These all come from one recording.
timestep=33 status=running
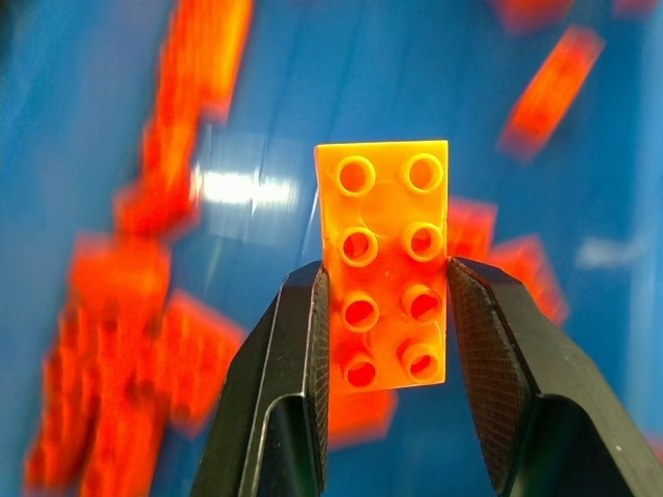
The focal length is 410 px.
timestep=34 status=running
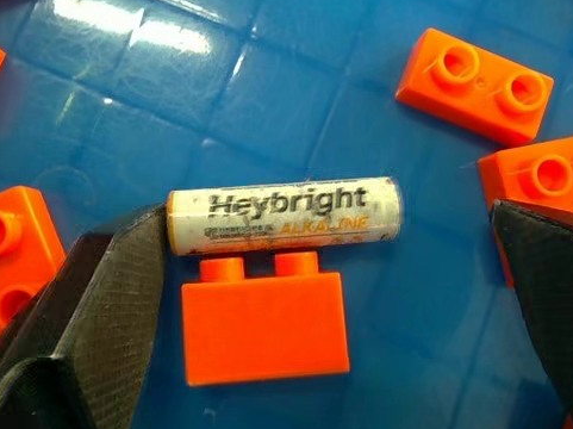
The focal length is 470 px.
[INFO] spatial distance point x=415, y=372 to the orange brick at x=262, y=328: 0.040 meters
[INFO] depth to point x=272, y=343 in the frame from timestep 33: 0.067 meters
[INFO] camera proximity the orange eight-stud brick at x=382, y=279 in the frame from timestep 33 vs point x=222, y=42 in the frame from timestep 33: the orange eight-stud brick at x=382, y=279 in the frame from timestep 33
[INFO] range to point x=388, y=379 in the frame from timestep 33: 0.099 meters
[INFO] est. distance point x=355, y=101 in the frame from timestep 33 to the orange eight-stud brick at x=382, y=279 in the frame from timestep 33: 0.122 meters
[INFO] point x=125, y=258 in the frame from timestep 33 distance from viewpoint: 0.162 meters
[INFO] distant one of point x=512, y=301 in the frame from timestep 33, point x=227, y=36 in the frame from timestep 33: point x=227, y=36 in the frame from timestep 33
